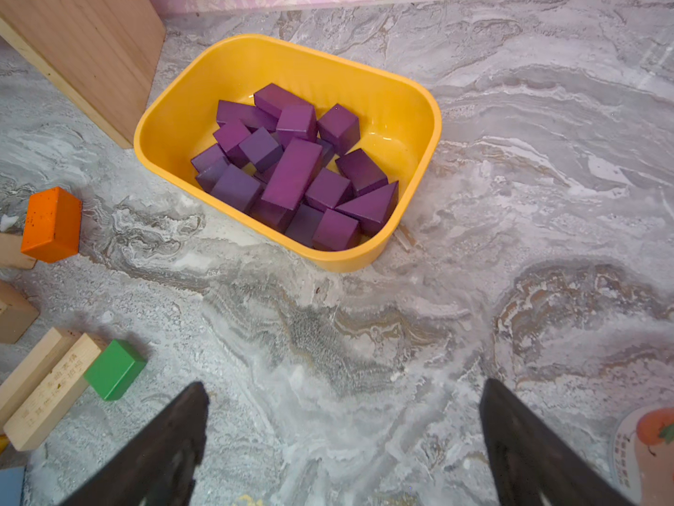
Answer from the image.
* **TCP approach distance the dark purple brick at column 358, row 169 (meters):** 0.214
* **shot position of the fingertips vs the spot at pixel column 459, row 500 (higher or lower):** higher
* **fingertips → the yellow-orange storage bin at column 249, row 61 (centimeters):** 32.8
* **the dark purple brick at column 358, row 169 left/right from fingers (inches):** right by 0.6
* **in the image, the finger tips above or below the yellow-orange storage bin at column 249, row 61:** below
